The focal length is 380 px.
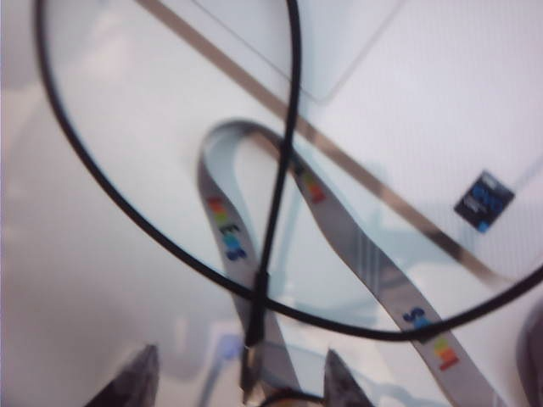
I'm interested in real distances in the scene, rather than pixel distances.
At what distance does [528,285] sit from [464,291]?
0.023 metres

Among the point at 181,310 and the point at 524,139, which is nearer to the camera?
the point at 524,139

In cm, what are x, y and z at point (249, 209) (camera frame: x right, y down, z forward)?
(-1.1, 0.3, 15.0)

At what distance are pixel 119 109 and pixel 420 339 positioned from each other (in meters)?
0.147

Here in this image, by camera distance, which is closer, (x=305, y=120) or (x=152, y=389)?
(x=152, y=389)

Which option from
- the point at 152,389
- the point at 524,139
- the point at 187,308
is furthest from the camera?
the point at 187,308

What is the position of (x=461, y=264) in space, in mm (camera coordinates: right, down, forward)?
(70, 24, 147)

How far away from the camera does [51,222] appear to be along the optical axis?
157 mm

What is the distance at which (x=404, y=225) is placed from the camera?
147mm

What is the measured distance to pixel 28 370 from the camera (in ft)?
0.537

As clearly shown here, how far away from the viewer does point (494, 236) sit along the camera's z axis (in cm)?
13.9

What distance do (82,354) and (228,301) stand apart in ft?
0.216

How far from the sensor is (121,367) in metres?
0.160

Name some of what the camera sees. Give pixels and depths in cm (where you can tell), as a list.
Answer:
- charger plug [250, 326]: 14.8 cm
- grey lanyard [373, 280]: 14.9 cm
- desk [94, 254]: 15.7 cm
- thin black cable [282, 170]

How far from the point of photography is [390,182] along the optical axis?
140mm

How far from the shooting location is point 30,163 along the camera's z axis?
15.6 cm

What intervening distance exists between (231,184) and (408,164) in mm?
66

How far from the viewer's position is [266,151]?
0.484 feet
